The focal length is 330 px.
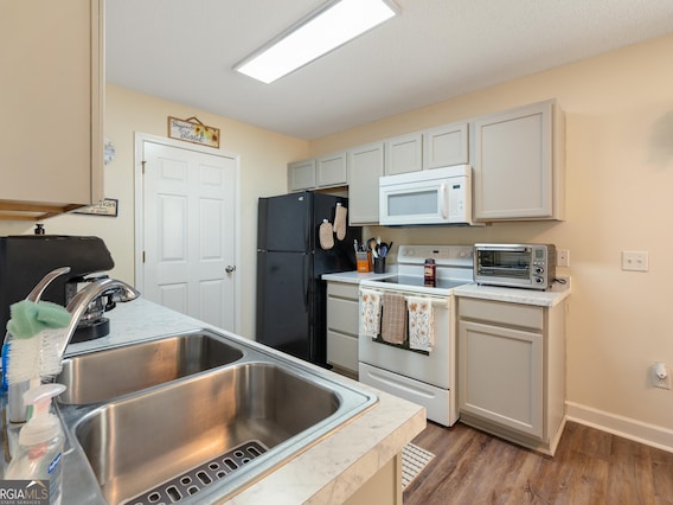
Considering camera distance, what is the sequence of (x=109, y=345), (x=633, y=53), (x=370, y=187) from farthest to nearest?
1. (x=370, y=187)
2. (x=633, y=53)
3. (x=109, y=345)

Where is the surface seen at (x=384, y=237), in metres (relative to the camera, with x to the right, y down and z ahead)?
(0.48, -0.15, 3.29)

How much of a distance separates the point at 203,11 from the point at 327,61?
779 mm

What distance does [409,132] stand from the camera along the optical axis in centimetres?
307

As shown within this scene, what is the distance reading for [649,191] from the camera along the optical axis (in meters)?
1.91

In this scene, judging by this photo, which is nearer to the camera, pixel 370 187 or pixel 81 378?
pixel 81 378

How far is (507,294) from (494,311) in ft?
0.43

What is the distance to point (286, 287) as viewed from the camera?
10.4 feet

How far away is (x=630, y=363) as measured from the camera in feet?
6.52

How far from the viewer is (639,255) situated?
1.95m

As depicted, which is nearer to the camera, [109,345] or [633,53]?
[109,345]

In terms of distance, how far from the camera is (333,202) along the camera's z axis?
10.3ft

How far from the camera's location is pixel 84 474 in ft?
1.69

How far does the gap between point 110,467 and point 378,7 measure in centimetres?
207

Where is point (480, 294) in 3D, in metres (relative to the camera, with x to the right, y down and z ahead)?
(0.90, 0.26, 2.03)

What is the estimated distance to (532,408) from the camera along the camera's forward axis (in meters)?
1.84

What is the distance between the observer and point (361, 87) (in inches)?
103

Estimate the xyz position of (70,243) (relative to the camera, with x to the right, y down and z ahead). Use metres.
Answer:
(-0.93, -0.03, 1.23)

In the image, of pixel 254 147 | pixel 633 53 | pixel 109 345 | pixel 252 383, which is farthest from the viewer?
pixel 254 147

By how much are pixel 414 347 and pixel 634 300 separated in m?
1.38

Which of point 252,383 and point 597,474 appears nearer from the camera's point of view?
point 252,383

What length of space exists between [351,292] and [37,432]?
7.79ft

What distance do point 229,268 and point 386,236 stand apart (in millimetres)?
1590
